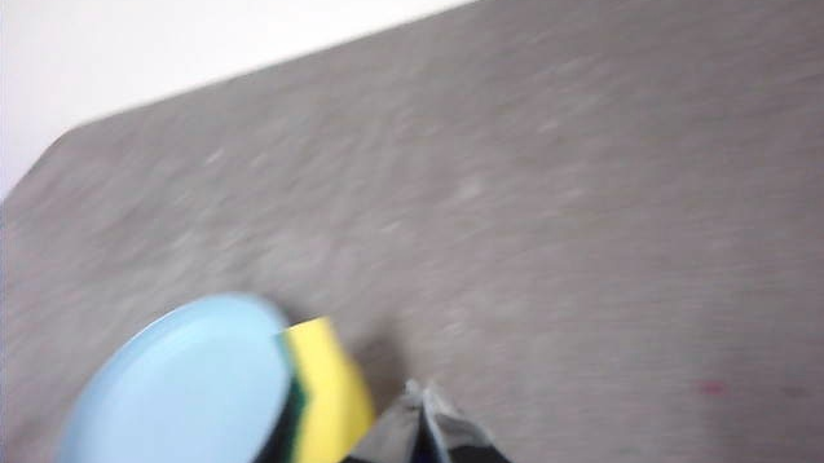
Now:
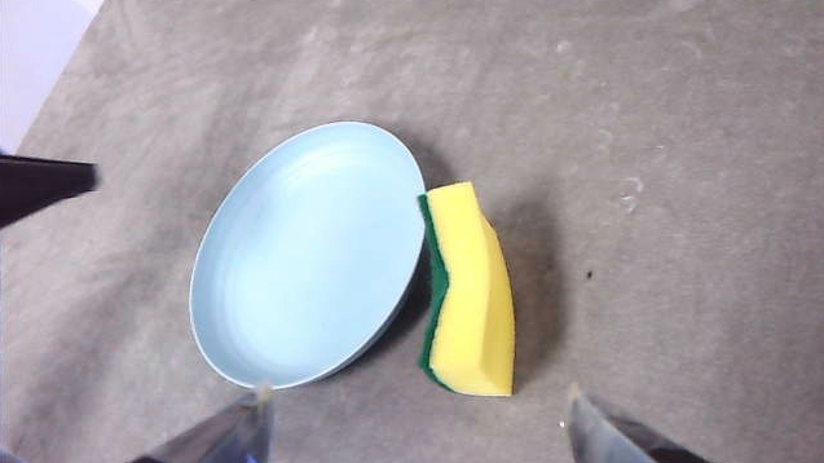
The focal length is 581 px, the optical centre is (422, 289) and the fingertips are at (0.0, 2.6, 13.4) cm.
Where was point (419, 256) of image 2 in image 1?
[282, 401]
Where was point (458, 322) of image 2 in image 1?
[320, 426]
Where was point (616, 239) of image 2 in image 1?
[449, 358]
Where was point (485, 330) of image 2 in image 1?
[346, 427]
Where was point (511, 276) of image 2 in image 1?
[370, 396]
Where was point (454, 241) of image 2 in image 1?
[313, 364]
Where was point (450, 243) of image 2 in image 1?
[311, 366]
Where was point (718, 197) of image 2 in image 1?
[519, 315]
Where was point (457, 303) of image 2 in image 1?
[320, 411]
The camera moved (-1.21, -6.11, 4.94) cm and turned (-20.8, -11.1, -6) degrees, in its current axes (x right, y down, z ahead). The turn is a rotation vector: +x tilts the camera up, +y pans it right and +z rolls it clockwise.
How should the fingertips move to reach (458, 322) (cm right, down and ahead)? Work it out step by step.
In image 1: (320, 426)
Lens distortion: small
With the camera's turn undone = (320, 426) rotated by (20.8, 11.1, 6) degrees = (433, 206)
Disparity in y = 206 − 322 = -116 px
Pixels from centre = 206 − 289 = -83 px
Depth = (focal length × move down − pixels from centre × move ahead) / disparity = (581 × (-6.11) − (-83) × 4.94) / (-116) = (-3549.91 − (-410.02)) / (-116) = -3139.89 / (-116) = 27.1 cm
Right of the camera = (x − centre x) × depth / focal length = (458 − 422) × 27.1 / 581 = 1.7 cm
Down from the camera = (y − centre y) × depth / focal length = (322 − 289) × 27.1 / 581 = 1.5 cm
Offset = (right, down, depth) − fingertips = (1.7, 1.5, 27.1) − (0.0, 2.6, 13.4) = (1.7, -1.1, 13.7) cm
If I closed now, would that point be between the fingertips? no
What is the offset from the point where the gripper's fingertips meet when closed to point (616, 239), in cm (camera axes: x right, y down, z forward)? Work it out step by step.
In image 1: (449, 358)
Lens distortion: small
With the camera's turn undone = (449, 358) rotated by (20.8, 11.1, 6) degrees = (571, 151)
Disparity in y = 151 − 239 = -88 px
Pixels from centre = 151 − 289 = -138 px
Depth = (focal length × move down − pixels from centre × move ahead) / disparity = (581 × (-6.11) − (-138) × 4.94) / (-88) = (-3549.91 − (-681.72)) / (-88) = -2868.19 / (-88) = 32.6 cm
Right of the camera = (x − centre x) × depth / focal length = (616 − 422) × 32.6 / 581 = 10.9 cm
Down from the camera = (y − centre y) × depth / focal length = (239 − 289) × 32.6 / 581 = -2.8 cm
Offset = (right, down, depth) − fingertips = (10.9, -2.8, 32.6) − (0.0, 2.6, 13.4) = (10.9, -5.4, 19.2) cm
If I closed now, would that point be between the fingertips? no
